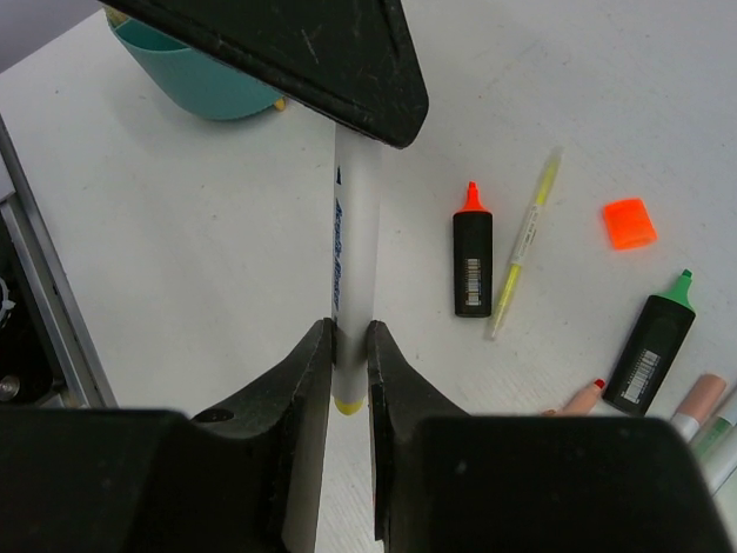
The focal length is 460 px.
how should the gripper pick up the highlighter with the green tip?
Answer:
grip it across the sides of its black body and keep the fingers off the exposed green tip, since it could leave ink on things.
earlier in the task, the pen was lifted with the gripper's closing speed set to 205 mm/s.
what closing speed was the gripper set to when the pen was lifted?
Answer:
205 mm/s
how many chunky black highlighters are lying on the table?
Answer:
there are two of them.
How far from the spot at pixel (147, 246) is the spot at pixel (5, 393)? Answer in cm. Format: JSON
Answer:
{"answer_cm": 15.4}
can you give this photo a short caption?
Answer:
a robot gripper holds a white pen upright above a pale table scattered with markers and highlighters.
